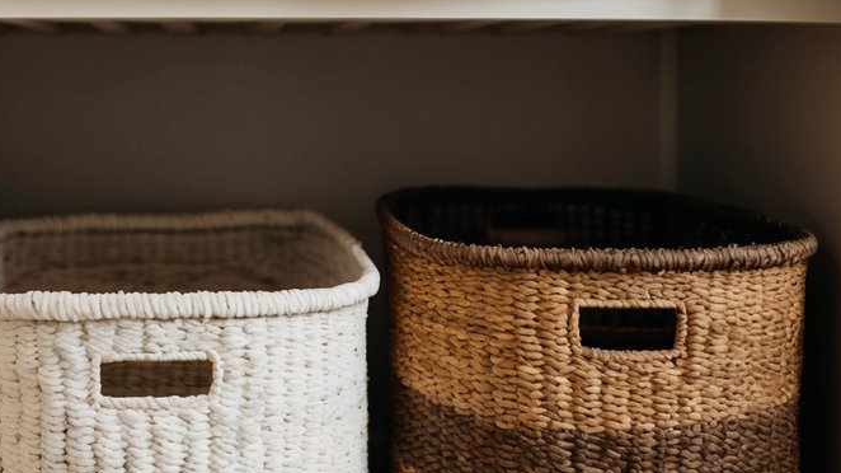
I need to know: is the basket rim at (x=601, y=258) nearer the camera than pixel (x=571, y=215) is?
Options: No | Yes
Yes

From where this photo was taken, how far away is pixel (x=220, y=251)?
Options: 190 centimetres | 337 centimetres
190 centimetres

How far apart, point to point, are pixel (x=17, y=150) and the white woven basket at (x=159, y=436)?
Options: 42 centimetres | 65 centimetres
65 centimetres

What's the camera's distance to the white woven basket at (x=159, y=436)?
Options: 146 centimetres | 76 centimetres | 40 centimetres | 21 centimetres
146 centimetres

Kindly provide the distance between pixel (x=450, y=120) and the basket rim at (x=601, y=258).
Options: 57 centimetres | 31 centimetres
57 centimetres

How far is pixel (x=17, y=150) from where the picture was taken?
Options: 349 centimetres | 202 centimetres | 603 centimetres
202 centimetres

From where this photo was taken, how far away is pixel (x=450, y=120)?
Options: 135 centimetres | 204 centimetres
204 centimetres

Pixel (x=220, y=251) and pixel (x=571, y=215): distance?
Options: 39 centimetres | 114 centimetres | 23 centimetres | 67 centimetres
39 centimetres

